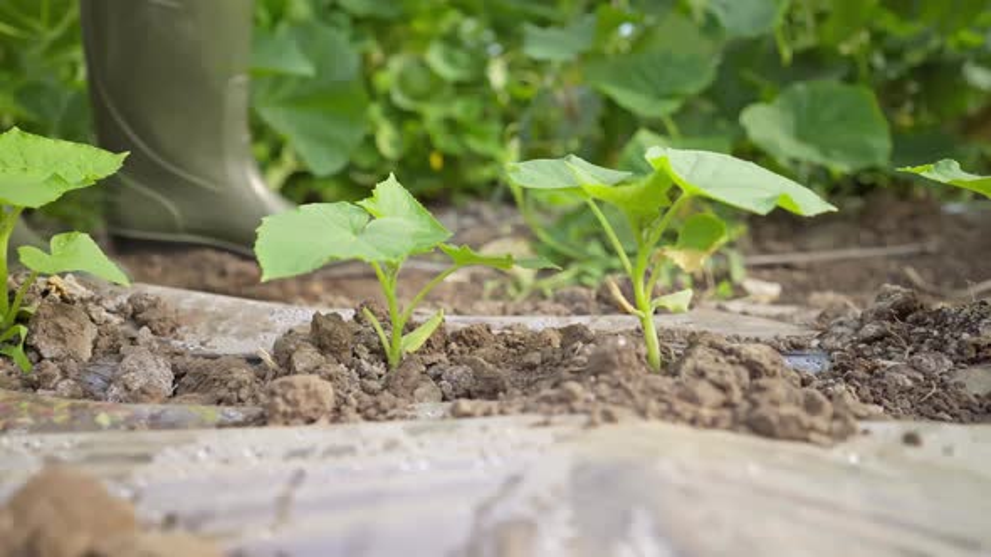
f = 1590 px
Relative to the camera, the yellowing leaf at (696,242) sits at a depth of 888mm.
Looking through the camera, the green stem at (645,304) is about 857mm away.
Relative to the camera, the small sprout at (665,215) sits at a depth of 833mm.
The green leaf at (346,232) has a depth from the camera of 830mm.
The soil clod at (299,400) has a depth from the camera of 819mm.
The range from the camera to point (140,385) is 883mm.
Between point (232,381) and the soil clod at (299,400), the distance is 82mm.
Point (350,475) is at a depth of 731mm.
